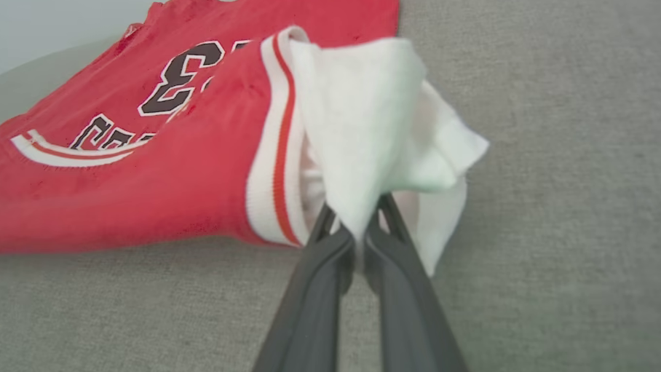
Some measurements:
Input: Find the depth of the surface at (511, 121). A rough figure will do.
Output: 16 centimetres
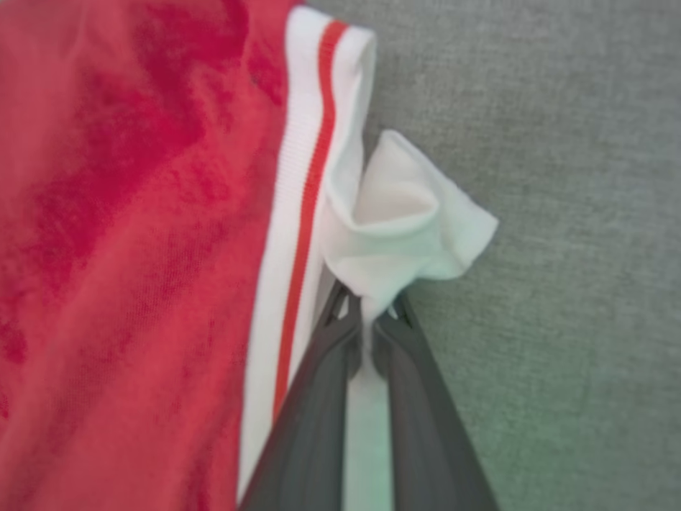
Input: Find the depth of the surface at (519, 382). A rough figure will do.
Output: 9 centimetres
